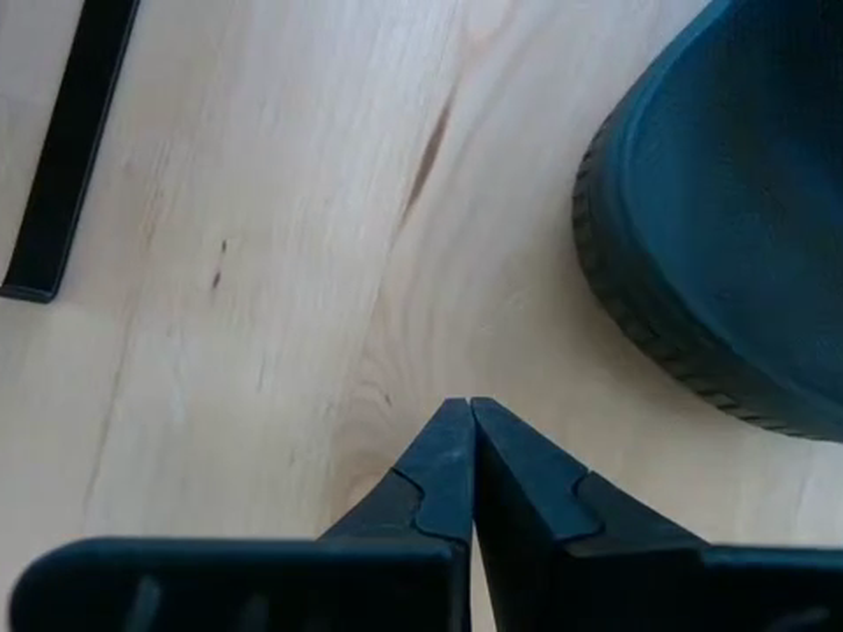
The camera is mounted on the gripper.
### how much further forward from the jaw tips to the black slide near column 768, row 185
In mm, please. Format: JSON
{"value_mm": 24}

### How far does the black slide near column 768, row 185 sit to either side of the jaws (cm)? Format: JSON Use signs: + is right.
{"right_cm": 6.7}

